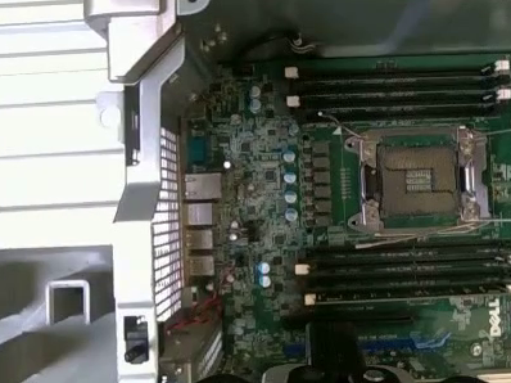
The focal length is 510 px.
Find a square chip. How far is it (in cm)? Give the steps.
Location: (420, 187)
Opposite edges: (382, 181), (457, 178)
Span in pixels = √((457 - 382)² + (181 - 178)²) = 75 px
Physical span ≈ 5.3 cm
Distance = focal length · physical span / span in pixels = 510 · 5.3 / 75 = 36.0 cm
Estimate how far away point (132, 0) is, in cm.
21.7
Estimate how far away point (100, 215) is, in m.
0.38
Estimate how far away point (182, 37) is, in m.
0.23
